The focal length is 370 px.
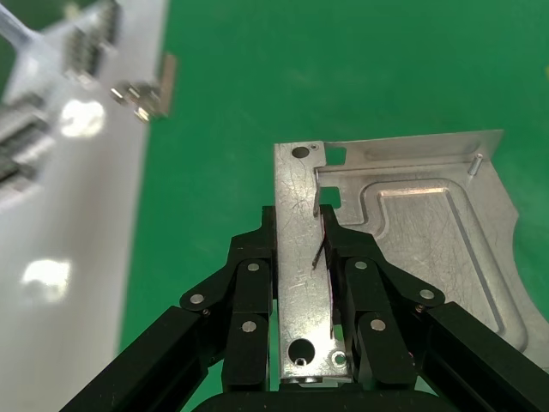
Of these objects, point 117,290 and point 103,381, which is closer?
point 103,381

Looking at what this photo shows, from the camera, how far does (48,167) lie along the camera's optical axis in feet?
1.939

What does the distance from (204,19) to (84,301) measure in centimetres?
34.9

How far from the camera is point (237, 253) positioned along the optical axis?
0.130 metres

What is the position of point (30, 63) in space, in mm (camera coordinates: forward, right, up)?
(771, -508, 298)

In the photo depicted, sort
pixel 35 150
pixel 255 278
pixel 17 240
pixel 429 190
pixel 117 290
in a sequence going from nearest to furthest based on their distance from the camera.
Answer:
pixel 255 278 < pixel 429 190 < pixel 117 290 < pixel 17 240 < pixel 35 150

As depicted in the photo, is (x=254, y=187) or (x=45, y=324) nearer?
(x=254, y=187)

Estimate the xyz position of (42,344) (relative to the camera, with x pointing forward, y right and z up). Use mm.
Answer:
(440, -278, -166)

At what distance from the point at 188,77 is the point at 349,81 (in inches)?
6.22

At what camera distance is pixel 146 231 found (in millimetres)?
294

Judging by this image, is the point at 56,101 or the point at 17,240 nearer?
the point at 17,240

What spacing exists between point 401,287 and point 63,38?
2.884 ft

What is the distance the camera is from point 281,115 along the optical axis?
11.43 inches

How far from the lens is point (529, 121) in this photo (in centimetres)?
21.8

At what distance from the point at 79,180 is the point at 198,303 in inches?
20.35

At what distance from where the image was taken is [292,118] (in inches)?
11.21

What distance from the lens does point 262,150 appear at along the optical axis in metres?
0.283

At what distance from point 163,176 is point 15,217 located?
40.4cm

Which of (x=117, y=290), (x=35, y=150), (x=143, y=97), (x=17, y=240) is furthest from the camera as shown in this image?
(x=35, y=150)

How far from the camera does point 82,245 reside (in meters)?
0.486

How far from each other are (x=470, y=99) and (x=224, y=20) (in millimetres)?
245

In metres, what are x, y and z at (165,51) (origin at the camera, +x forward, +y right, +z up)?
(0.383, -0.112, 0.158)

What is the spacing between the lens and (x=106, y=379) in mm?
82
